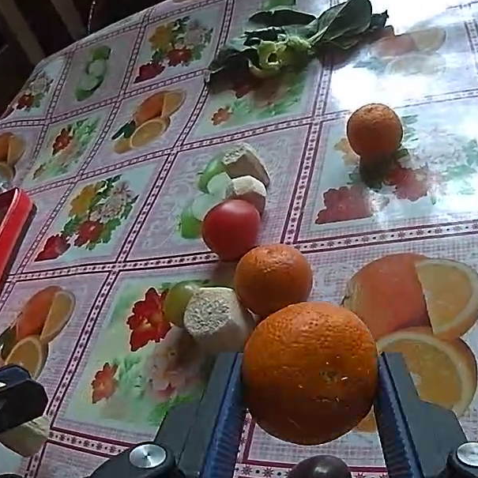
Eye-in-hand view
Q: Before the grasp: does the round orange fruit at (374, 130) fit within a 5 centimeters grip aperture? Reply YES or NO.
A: YES
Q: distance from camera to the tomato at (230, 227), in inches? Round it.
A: ~10 inches
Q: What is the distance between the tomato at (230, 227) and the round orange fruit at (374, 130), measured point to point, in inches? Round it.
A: ~4 inches
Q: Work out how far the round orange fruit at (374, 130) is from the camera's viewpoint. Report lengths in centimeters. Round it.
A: ~28 centimeters
